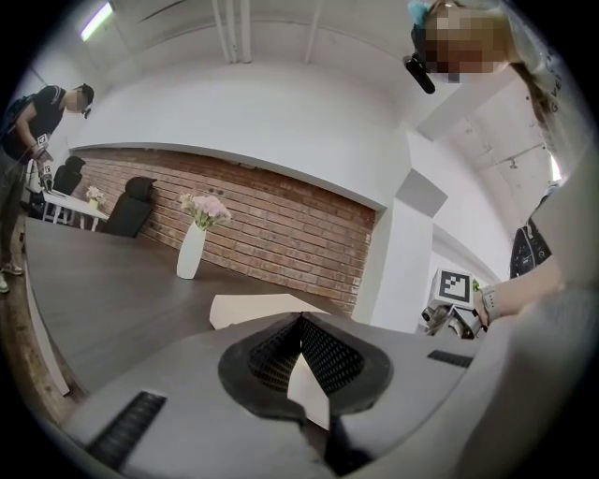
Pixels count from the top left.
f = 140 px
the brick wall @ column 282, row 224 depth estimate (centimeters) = 89
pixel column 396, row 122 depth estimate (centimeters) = 107
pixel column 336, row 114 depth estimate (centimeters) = 93
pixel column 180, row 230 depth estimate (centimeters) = 79
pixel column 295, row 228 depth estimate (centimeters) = 90
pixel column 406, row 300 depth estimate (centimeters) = 74
